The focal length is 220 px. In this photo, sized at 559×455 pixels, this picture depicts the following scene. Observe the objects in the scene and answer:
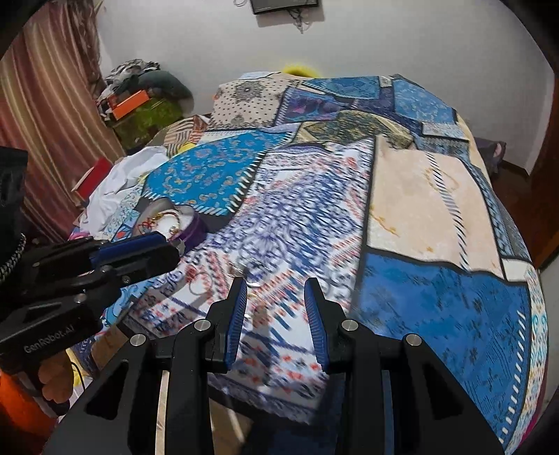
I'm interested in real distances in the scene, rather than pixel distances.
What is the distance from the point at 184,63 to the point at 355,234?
181.0cm

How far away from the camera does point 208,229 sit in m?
0.261

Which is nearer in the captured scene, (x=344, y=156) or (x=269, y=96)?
(x=344, y=156)

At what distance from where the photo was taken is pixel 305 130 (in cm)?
40.1

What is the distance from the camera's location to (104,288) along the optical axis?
8.3 cm

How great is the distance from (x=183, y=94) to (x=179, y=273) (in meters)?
1.773

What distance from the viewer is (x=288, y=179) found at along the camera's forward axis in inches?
10.66

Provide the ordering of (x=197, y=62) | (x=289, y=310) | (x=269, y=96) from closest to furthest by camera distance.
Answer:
(x=289, y=310), (x=269, y=96), (x=197, y=62)

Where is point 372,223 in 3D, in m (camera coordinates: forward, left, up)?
(0.179, -0.090, 0.007)

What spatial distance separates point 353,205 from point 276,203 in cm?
7.4

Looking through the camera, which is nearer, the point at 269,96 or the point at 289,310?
the point at 289,310

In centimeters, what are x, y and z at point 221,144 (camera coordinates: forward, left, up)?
(39.7, 10.1, 17.2)

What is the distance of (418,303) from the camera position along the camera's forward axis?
0.392 feet

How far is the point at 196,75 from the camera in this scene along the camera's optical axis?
127.4cm

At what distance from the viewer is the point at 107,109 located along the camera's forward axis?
3.749 feet

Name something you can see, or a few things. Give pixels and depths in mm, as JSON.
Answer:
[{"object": "box", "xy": [174, 224], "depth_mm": 246}]

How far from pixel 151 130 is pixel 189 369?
1443 mm

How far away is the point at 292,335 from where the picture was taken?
12.7cm
